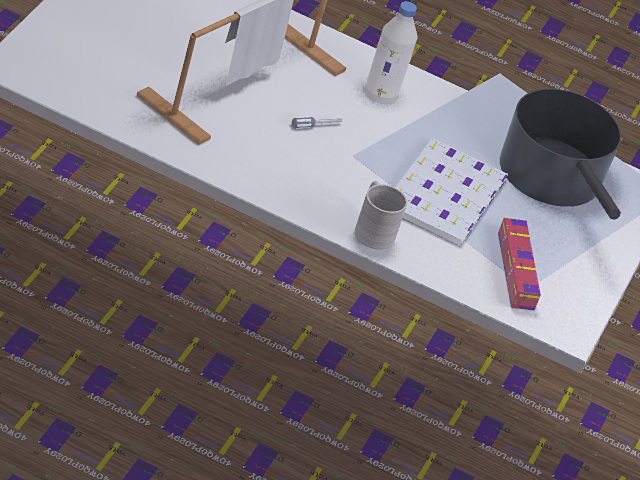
Relative to the camera, the screwdriver at (310,122) sits at a depth of four hundred forty-three centimetres.
Taking depth into account, the bottle at (392,56) and the book at (448,191) are twenty-nine centimetres apart.
Looking through the camera, the bottle at (392,56) is about four hundred forty-eight centimetres away.
